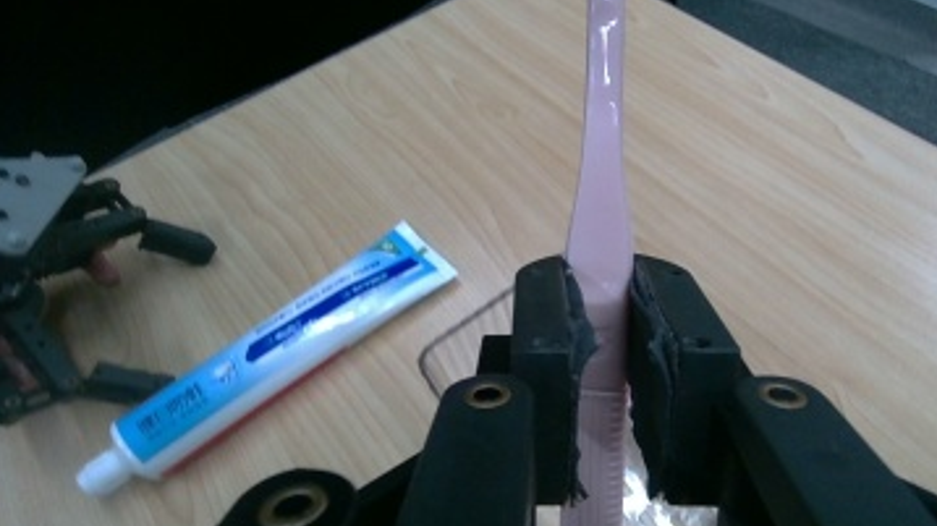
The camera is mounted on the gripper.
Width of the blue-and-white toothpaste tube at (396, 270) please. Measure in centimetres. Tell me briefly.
Measured across, the blue-and-white toothpaste tube at (396, 270) comes to 3.5cm.

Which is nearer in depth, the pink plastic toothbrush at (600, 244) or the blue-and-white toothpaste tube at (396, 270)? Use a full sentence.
Measured from the camera, the closer of the pink plastic toothbrush at (600, 244) and the blue-and-white toothpaste tube at (396, 270) is the pink plastic toothbrush.

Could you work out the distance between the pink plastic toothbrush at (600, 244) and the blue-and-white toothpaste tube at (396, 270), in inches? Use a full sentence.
The pink plastic toothbrush at (600, 244) and the blue-and-white toothpaste tube at (396, 270) are 10.7in apart.

